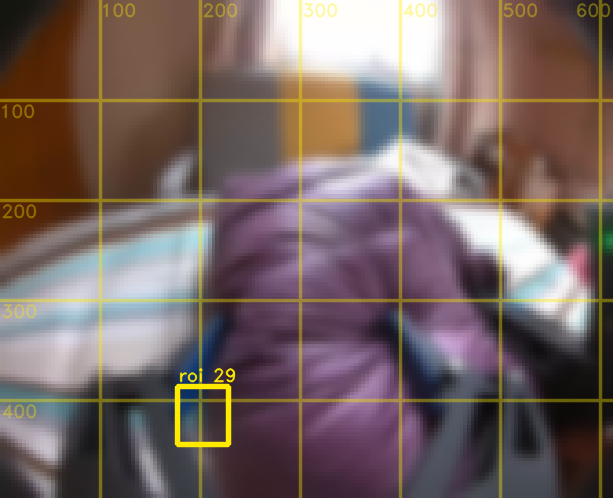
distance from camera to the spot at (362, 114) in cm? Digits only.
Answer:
94.4
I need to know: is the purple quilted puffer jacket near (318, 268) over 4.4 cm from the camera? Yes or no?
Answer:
Yes
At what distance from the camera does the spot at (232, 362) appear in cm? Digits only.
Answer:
9.1
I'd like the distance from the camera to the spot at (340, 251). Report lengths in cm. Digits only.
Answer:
11.6
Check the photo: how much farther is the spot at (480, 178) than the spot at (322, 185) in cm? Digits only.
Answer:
68.5
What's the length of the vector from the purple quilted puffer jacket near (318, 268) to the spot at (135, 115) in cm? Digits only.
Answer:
138.7
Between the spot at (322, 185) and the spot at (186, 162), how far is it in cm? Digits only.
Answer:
69.5
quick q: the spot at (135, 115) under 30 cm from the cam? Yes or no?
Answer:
No
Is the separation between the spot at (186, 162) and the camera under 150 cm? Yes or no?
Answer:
Yes
